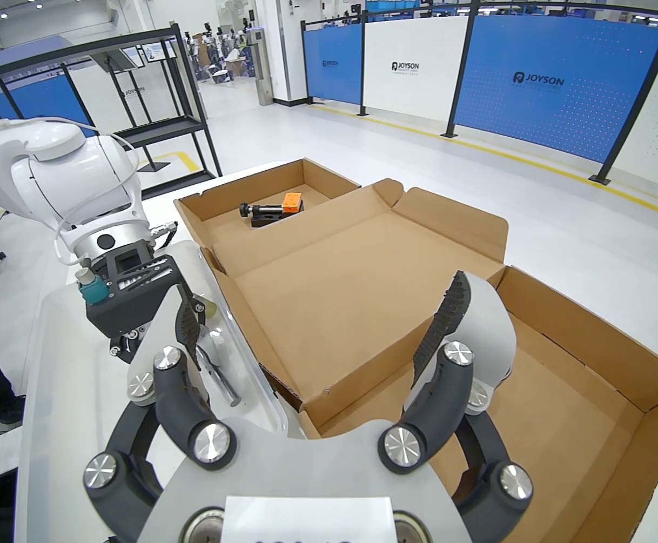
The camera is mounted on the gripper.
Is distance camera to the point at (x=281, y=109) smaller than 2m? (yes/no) no
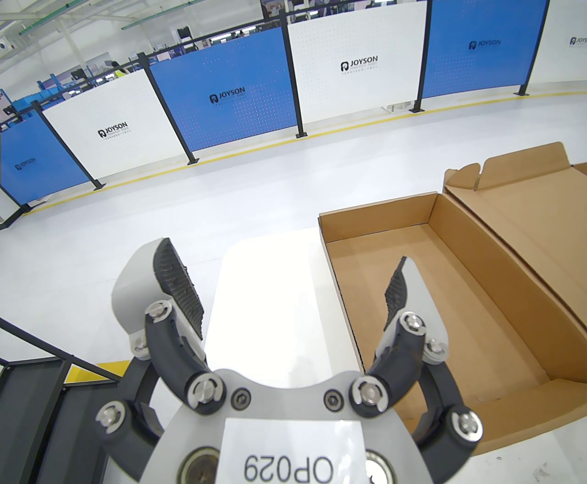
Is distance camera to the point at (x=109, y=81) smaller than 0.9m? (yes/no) no
